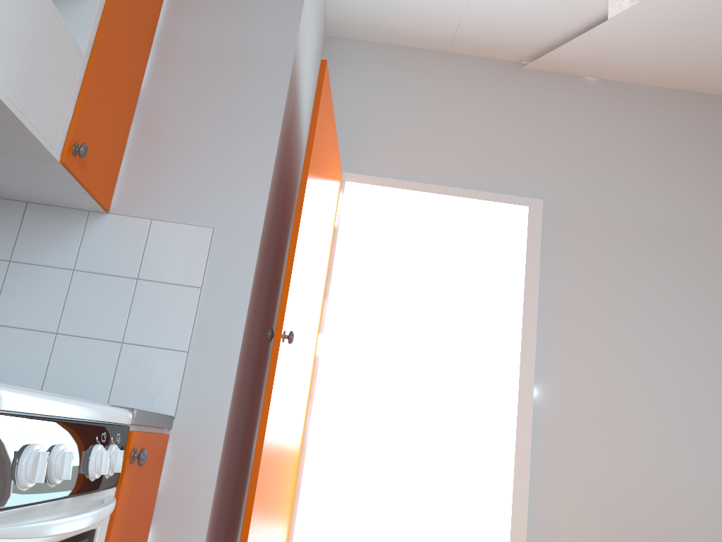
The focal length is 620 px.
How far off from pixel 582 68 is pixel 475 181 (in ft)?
2.60

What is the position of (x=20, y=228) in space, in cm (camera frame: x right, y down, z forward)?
(-94, -10, 184)

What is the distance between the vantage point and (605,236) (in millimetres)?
2871

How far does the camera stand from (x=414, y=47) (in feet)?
10.2

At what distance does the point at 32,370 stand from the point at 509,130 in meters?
2.30

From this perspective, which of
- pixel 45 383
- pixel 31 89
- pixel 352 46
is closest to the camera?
pixel 31 89

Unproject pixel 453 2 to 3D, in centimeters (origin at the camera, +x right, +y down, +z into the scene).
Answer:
(49, -116, 278)

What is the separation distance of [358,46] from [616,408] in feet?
6.79

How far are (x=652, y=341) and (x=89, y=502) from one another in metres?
2.42

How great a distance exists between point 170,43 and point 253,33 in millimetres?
269

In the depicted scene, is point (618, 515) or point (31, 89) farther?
point (618, 515)

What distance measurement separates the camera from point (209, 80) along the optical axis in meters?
2.00

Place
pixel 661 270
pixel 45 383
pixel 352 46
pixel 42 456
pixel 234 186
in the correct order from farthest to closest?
pixel 352 46, pixel 661 270, pixel 234 186, pixel 45 383, pixel 42 456

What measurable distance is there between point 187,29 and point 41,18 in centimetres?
74

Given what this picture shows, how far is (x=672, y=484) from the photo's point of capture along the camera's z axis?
258cm

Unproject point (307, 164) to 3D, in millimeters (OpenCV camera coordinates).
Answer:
(-108, -305, 1911)

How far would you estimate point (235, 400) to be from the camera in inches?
71.2

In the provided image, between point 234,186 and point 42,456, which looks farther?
point 234,186

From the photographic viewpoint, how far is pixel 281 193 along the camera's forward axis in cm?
221

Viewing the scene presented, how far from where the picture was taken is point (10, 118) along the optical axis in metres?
1.33

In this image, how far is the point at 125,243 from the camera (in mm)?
1833

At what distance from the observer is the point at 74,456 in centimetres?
102
